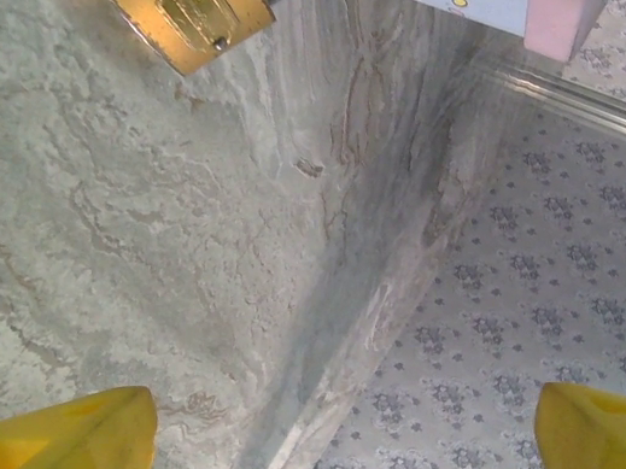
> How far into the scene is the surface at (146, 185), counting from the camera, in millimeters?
approx. 131 millimeters
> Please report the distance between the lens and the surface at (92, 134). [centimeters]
approx. 11 centimeters
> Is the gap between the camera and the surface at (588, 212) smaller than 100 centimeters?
yes
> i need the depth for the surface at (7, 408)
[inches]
approx. 5 inches
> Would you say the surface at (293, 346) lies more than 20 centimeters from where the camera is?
yes
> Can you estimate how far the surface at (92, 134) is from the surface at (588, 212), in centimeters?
approx. 78 centimeters
